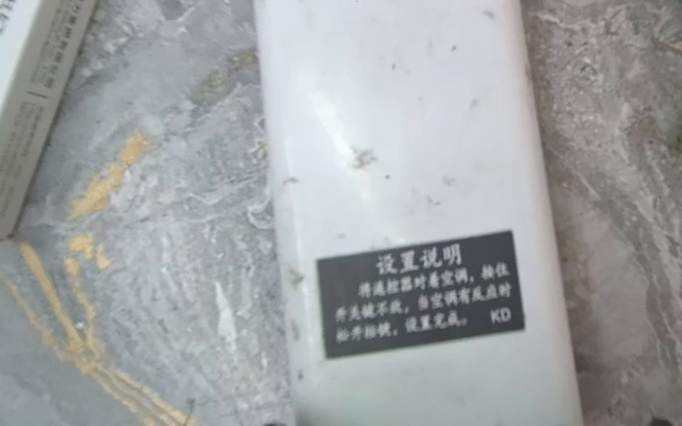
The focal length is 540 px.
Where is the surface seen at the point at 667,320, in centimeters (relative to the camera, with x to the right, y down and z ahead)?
(7.1, 2.2, 10.8)

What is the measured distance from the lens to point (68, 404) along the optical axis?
13.7 centimetres

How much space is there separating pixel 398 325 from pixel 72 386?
75 mm

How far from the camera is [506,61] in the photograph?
0.099m

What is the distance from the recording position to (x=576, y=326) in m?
0.113

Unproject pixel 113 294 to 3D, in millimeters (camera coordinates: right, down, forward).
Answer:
(-47, 15, 135)

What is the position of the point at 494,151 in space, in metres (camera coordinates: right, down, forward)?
(0.030, -0.011, 0.100)

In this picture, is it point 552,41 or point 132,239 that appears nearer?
point 552,41

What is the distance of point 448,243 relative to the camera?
0.336 ft

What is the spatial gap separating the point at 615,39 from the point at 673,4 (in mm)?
16

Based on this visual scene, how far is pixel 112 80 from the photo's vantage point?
13.5 cm

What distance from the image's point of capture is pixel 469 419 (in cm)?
10.2

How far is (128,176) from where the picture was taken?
0.439ft

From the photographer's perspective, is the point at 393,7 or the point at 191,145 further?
the point at 191,145

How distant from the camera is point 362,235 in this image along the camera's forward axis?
10.6 cm

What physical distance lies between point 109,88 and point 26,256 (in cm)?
3.8

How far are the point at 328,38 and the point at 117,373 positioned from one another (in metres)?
0.081

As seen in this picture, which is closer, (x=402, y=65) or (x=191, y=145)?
(x=402, y=65)

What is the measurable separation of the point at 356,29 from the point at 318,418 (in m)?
0.069

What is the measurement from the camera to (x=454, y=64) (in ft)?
0.333

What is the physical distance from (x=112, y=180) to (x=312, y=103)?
5.3 centimetres
